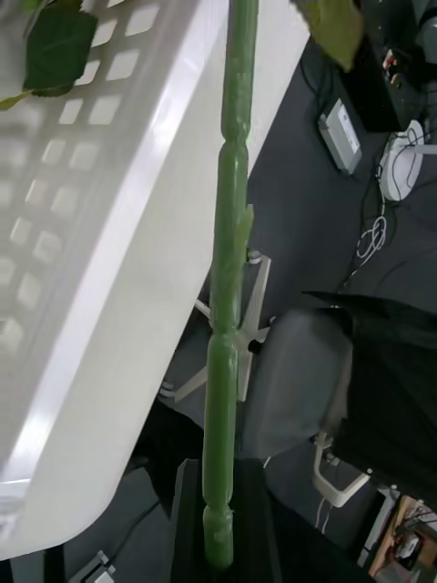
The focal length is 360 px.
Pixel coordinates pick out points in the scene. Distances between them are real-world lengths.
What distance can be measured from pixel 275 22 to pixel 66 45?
23.6cm

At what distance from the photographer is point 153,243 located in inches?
12.47

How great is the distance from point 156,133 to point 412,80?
6.420ft

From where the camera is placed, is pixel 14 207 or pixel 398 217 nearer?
pixel 14 207

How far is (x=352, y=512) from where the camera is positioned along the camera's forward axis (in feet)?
12.008

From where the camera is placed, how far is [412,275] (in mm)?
2716

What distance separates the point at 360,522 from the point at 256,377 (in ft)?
13.329

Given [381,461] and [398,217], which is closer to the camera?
[381,461]

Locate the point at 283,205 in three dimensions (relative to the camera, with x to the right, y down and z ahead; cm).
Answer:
(30.1, -37.7, 154.6)

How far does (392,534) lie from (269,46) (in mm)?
2178

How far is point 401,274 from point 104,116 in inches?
110.16

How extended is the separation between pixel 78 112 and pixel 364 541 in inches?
209.42

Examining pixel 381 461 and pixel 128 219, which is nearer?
pixel 128 219

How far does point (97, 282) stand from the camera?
0.535 ft

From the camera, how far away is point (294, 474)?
2506 millimetres

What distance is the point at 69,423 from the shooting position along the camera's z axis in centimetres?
31.4

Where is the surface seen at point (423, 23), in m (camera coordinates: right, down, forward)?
(0.831, -1.068, 1.405)

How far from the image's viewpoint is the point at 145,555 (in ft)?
5.478

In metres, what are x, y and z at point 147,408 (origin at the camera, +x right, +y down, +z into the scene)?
(-0.069, 0.120, 0.371)

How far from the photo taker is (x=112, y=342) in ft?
1.048

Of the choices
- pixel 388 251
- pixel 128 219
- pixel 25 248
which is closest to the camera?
pixel 128 219

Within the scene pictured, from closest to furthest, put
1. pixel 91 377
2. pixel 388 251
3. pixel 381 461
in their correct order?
1. pixel 91 377
2. pixel 381 461
3. pixel 388 251

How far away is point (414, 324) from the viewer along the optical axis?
96.0 cm
